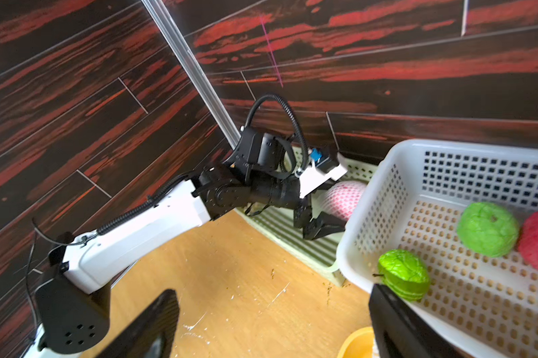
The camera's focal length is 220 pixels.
The distance separating the netted apple seen at (344, 198) from the fingertips is thirty-five centimetres.
